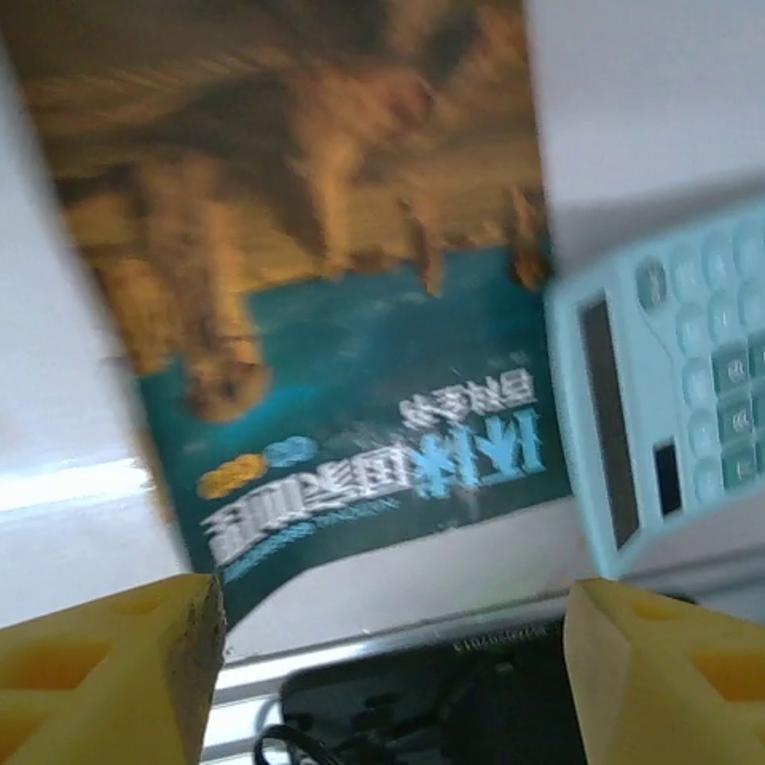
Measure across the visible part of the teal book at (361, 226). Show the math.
Actual span ~ 15.0 cm
Edges: (111, 315), (539, 163)
Span in the image = sqrt((539 - 111)**2 + (315 - 163)**2) = 454 px
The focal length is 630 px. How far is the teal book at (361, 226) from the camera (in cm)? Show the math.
Depth = focal length * actual span / span in the image = 630 * 15.0 / 454 = 20.8 cm
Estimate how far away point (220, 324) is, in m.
0.20
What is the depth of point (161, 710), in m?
0.07
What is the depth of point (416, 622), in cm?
27.0
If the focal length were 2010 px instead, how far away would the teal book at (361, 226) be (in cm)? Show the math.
Depth = focal length * actual span / span in the image = 2010 * 15.0 / 454 = 66.4 cm
